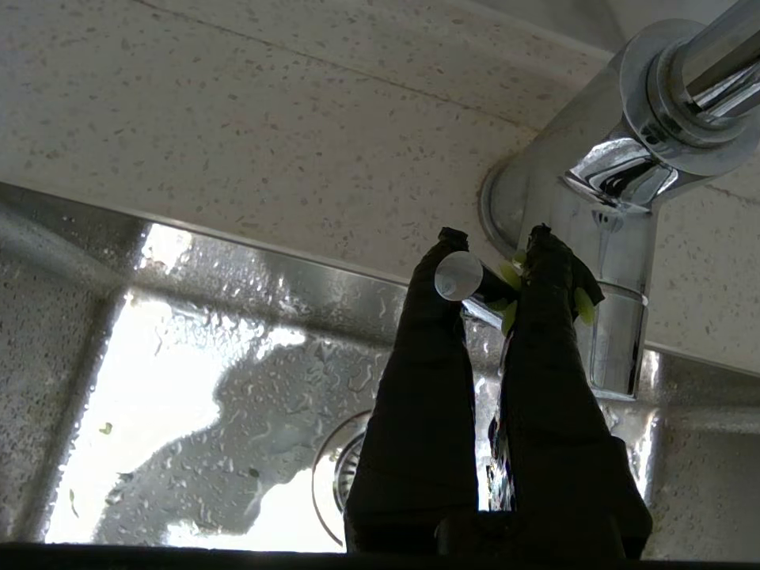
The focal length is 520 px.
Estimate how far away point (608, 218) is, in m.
0.16
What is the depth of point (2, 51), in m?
0.19
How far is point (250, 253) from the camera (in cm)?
22.3
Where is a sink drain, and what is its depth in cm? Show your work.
Location: (337, 460)
Opposite edges: (324, 527), (346, 420)
Span in pixels = sqrt((346 - 324)^2 + (527 - 420)^2) = 109 px
True span: about 8.2 cm
Distance = focal length * true span / span in pixels = 520 * 8.2 / 109 = 39.1 cm
